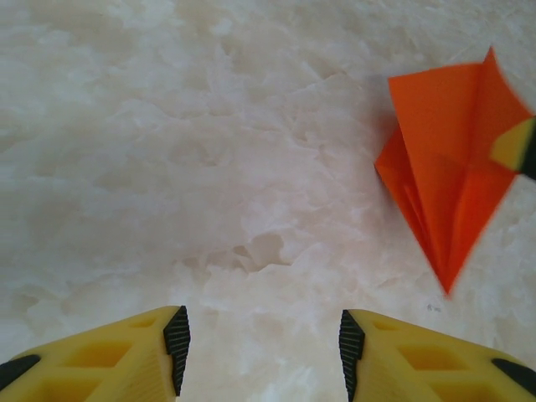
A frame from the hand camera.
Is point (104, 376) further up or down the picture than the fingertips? down
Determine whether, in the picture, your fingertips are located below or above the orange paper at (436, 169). below
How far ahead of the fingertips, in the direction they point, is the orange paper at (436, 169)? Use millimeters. 178
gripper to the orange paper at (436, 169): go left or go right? right
